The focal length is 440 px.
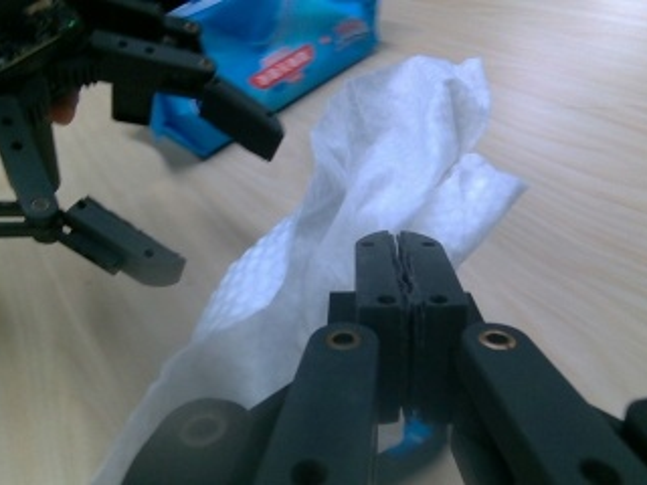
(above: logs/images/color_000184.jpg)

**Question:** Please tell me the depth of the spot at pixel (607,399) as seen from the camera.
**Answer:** It's 6.4 inches away.

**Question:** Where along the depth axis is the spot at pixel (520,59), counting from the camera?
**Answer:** 12.7 inches or so.

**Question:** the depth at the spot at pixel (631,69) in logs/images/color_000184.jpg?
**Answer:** About 11.1 inches.

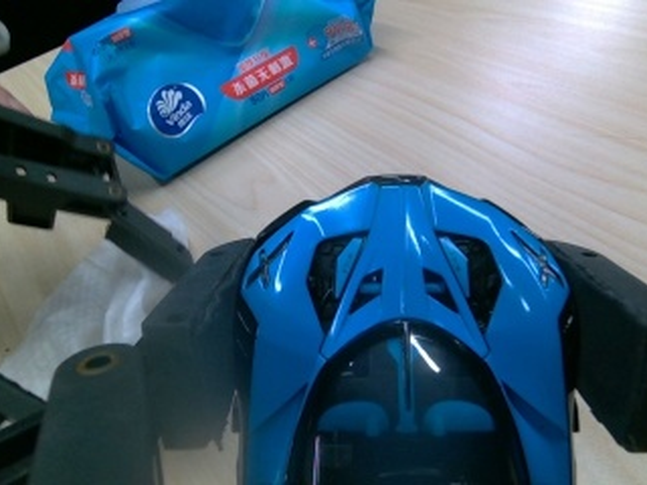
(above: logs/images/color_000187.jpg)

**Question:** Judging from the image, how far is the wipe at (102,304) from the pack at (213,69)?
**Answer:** It's about 6.1 inches.

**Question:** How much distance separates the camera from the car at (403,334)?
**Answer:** 2.7 inches.

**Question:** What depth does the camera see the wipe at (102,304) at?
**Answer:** 9.1 inches or so.

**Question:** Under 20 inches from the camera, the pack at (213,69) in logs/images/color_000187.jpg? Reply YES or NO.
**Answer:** YES

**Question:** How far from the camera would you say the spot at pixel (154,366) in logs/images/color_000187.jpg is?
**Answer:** It's 2.6 inches away.

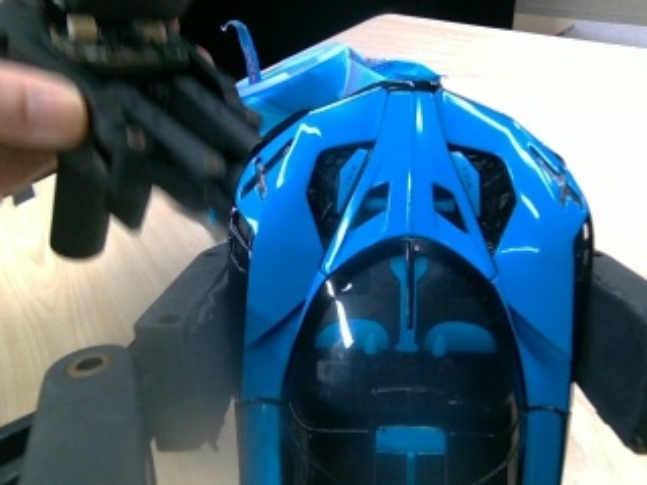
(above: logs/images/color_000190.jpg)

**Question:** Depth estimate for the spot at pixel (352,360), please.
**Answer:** Looks like 2.7 inches.

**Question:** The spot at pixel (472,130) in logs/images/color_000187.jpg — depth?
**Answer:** Depth: 10.2 inches.

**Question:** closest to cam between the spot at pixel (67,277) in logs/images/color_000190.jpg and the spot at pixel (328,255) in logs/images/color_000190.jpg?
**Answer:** That would be the spot at pixel (328,255) in logs/images/color_000190.jpg.

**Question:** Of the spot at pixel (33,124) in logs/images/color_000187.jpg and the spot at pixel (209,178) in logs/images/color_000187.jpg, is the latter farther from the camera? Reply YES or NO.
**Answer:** YES

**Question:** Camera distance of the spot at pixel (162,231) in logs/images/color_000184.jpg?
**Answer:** Estimated at 12.0 inches.

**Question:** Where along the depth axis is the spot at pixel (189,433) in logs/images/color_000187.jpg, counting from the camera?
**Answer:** The spot at pixel (189,433) in logs/images/color_000187.jpg sits about 2.8 inches away.

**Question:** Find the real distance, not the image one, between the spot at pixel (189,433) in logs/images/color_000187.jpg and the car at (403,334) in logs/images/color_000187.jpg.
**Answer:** About 1.5 inches apart.

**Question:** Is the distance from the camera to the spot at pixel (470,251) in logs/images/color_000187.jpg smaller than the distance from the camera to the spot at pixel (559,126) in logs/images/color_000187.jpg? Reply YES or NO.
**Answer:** YES

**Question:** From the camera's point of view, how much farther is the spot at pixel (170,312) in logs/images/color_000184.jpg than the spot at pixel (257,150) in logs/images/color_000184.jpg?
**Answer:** Around 1.7 inches, I think.

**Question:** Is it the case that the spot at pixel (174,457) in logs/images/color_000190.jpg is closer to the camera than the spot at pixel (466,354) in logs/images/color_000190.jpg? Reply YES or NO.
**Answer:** NO

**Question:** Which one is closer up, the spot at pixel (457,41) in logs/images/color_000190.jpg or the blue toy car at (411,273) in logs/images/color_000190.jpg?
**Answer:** The blue toy car at (411,273) in logs/images/color_000190.jpg is in front.

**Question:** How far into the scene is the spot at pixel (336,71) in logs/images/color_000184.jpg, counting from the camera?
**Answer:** The depth is 14.8 inches.

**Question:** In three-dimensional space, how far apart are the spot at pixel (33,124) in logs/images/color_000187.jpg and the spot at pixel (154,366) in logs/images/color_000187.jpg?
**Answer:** About 6.4 inches apart.

